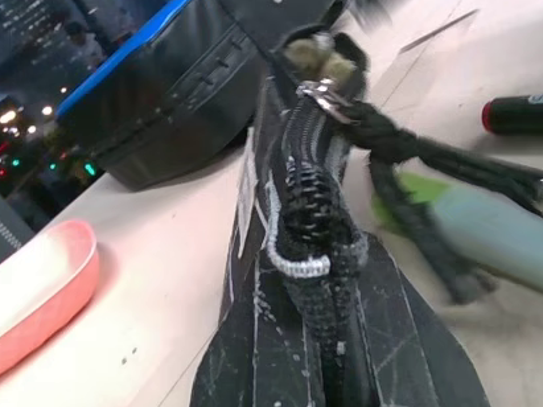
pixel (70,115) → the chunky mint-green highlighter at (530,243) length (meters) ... 0.412
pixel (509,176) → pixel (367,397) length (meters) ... 0.088
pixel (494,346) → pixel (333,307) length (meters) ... 0.113
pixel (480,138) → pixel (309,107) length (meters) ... 0.181
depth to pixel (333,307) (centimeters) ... 6.9
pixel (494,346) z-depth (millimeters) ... 160
